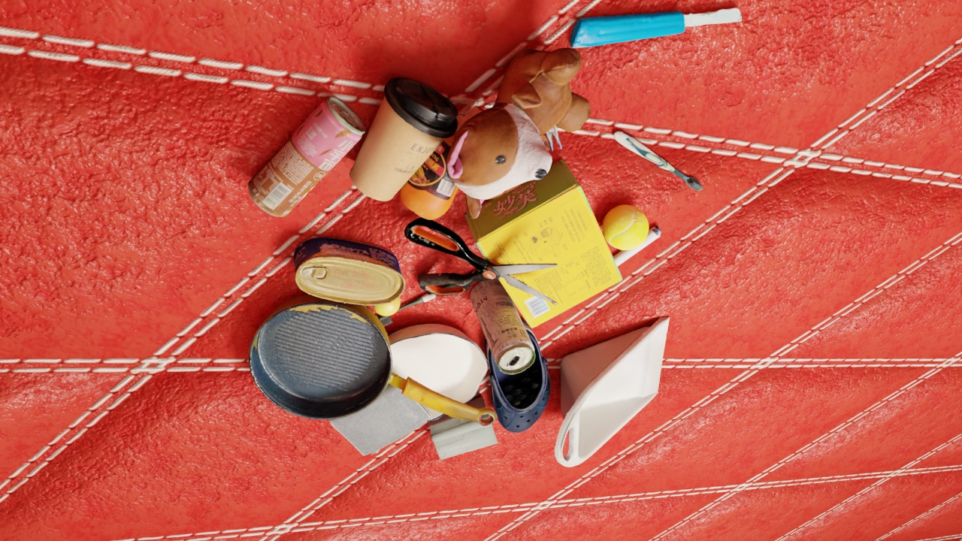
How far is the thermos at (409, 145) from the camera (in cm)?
79.7
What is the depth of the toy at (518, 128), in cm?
78.4
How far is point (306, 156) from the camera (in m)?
0.764
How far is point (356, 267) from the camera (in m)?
0.896
